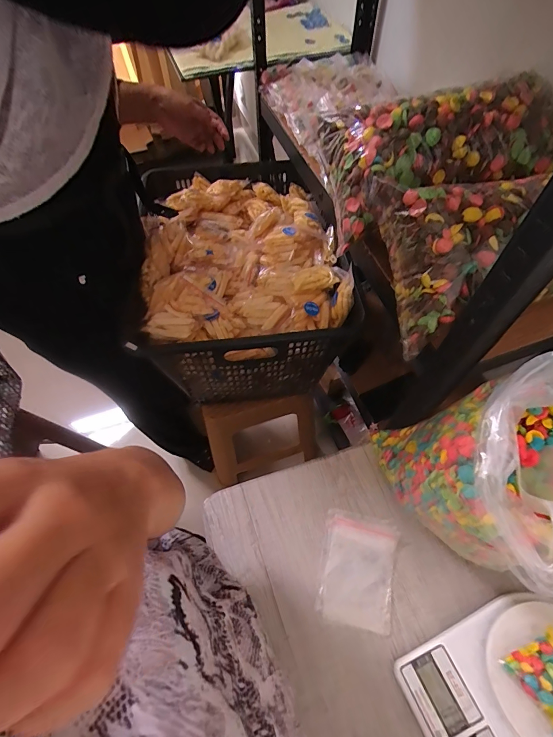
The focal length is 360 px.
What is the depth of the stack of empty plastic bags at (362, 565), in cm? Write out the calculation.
Edges: (366, 519), (351, 627)
Real size ≈ 13.8 cm
Apparent size = sqrt((366 - 351)^2 + (627 - 519)^2) = 109 px
Depth = focal length * real size / apparent size = 360 * 13.8 / 109 = 45.6 cm
